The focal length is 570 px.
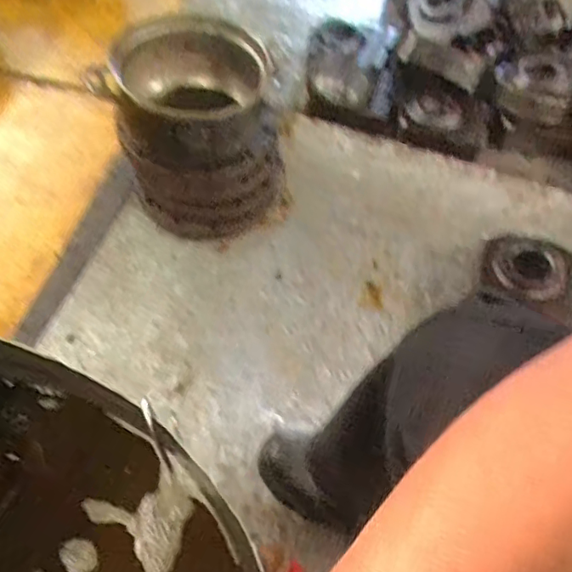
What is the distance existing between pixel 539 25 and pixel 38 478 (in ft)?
4.681

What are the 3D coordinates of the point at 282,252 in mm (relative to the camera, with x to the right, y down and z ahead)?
(-6, -62, 1059)

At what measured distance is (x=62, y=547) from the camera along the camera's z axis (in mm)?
461

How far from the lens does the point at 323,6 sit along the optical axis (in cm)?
177.0

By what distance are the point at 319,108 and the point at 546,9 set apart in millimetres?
585

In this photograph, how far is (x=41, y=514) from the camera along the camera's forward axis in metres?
0.474

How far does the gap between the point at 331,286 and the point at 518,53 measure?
2.760ft

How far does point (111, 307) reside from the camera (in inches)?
37.11

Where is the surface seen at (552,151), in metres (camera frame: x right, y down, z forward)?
(0.672, -0.338, 1.427)

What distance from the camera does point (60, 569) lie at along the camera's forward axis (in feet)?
1.485

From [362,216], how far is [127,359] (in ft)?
1.821

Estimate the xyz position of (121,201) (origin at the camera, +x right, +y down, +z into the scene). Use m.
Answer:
(-0.301, -0.154, 1.041)

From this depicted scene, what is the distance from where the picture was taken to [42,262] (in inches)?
39.61

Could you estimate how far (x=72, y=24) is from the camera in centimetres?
151.1

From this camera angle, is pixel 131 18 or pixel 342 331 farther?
pixel 131 18

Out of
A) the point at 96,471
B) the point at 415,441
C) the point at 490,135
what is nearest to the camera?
the point at 415,441

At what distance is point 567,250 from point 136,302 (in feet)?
2.725

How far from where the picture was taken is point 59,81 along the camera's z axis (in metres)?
1.348

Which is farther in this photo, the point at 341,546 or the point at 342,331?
the point at 342,331

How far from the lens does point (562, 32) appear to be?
1.331m

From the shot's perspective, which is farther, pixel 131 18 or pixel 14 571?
pixel 131 18

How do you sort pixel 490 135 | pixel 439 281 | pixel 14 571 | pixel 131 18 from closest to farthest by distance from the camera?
pixel 14 571
pixel 439 281
pixel 490 135
pixel 131 18

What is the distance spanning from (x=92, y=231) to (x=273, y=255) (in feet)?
1.060
